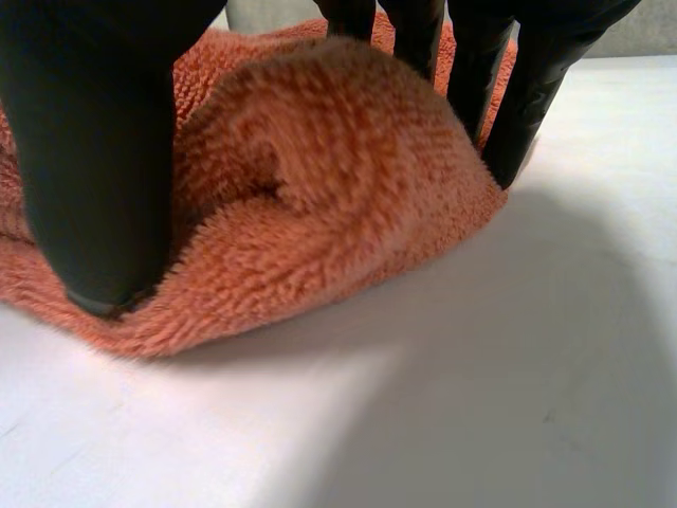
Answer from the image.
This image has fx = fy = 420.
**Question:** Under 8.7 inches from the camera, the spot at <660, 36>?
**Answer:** no

